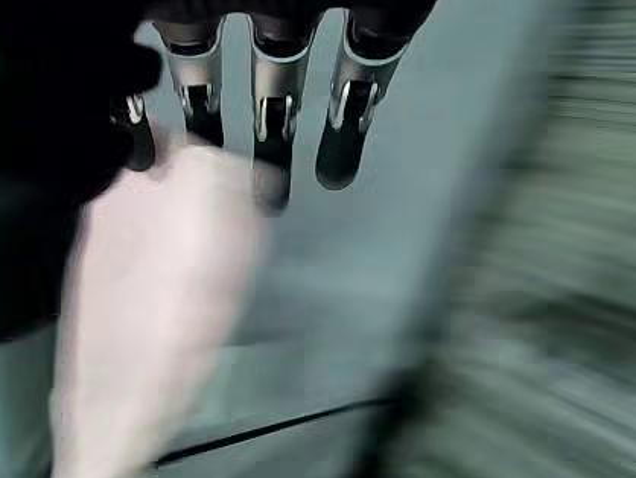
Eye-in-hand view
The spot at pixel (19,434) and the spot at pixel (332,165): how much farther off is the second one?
About 10.5 centimetres
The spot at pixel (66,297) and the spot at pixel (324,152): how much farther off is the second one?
About 10.6 centimetres
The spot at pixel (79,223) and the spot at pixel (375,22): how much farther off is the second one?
About 3.1 centimetres
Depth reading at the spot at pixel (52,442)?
About 8.7 centimetres
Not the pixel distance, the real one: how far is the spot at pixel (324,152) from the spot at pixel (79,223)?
About 12.0 centimetres
